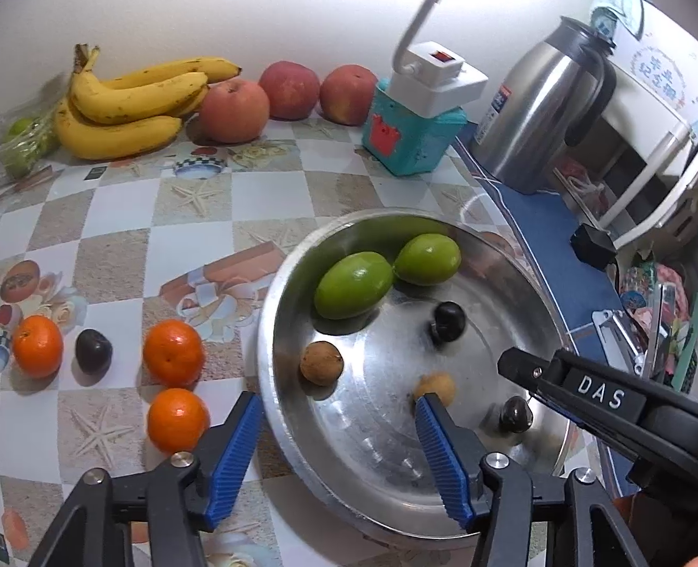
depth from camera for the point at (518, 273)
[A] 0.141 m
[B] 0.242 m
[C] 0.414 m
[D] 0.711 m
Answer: B
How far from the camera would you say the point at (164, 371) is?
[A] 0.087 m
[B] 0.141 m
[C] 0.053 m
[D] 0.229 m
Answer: B
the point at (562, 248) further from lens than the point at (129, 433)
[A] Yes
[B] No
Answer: A
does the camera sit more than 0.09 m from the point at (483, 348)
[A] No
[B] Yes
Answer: B
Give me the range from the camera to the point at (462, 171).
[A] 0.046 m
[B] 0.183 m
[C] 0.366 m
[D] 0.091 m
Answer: C
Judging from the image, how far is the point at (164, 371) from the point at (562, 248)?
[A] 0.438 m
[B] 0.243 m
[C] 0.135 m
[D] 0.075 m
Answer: A
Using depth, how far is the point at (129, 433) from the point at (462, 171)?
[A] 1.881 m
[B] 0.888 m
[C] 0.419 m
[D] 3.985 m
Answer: C
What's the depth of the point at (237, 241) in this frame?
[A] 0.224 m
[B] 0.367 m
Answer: A
